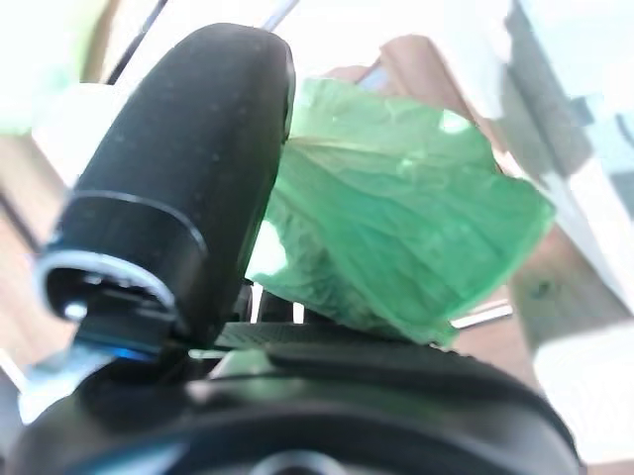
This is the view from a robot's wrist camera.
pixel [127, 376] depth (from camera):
5.2 centimetres
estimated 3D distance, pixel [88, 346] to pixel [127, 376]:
0.8 centimetres
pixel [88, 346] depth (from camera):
5.2 centimetres
